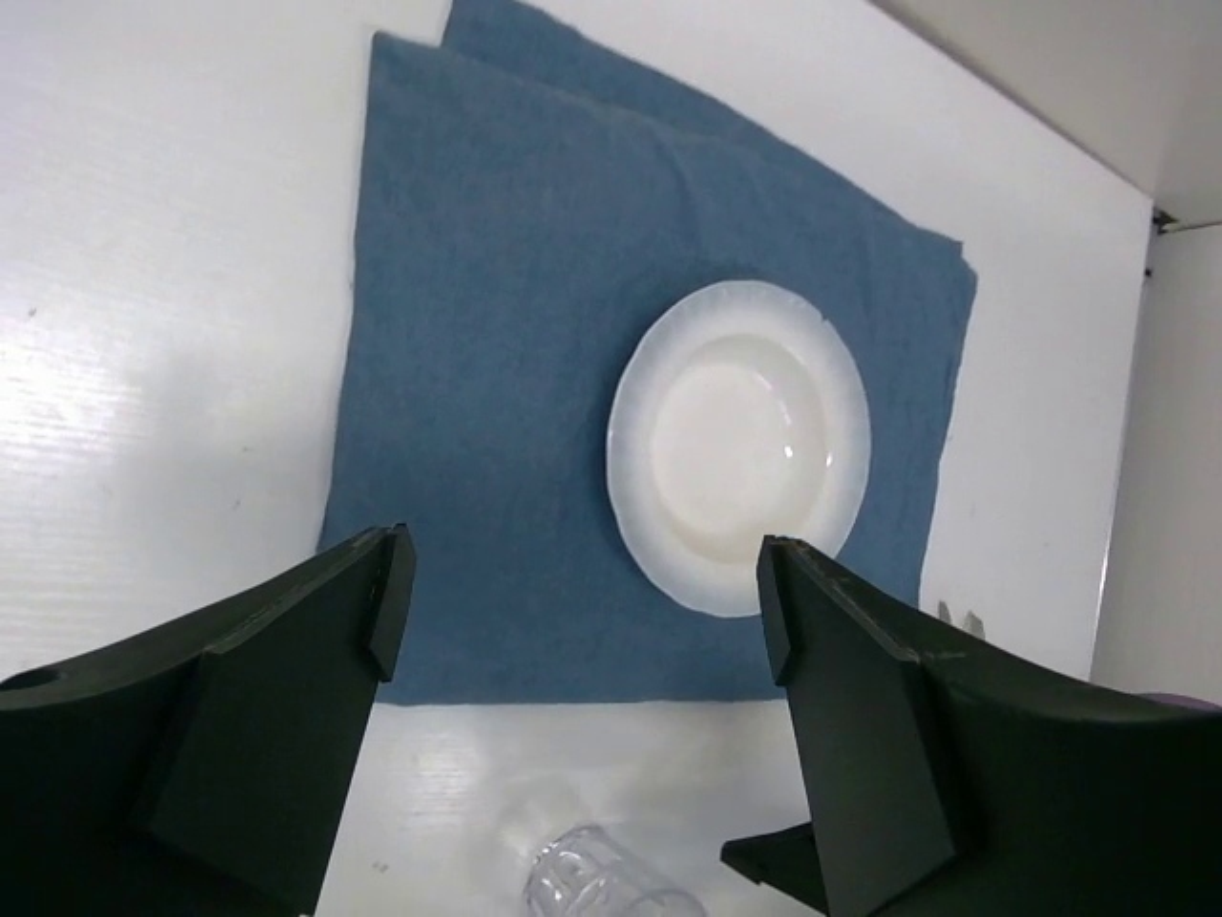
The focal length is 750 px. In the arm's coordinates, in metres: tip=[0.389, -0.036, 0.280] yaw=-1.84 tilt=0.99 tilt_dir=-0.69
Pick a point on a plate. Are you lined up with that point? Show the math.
Plate: pixel (739, 415)
Going straight down, the gripper lands at: (327, 489)
Offset right in the picture ≈ 0.258 m
Offset up in the picture ≈ 0.044 m
Picture right, in the arm's axes = (cos(yaw), sin(yaw)) = (cos(-1.84), sin(-1.84)) = (-0.266, -0.964)
Picture up, in the arm's axes = (-sin(yaw), cos(yaw)) = (0.964, -0.266)
Move = offset right * picture right + offset up * picture up = 0.258 * (-0.266, -0.964) + 0.044 * (0.964, -0.266) = (-0.026, -0.260) m
Target = tip + move = (0.389, -0.036) + (-0.026, -0.260) = (0.363, -0.296) m
Distance to move = sqrt((-0.026)^2 + (-0.260)^2) = 0.261 m
Lined up (within 0.02 m)? 0.261 >= 0.02, so no
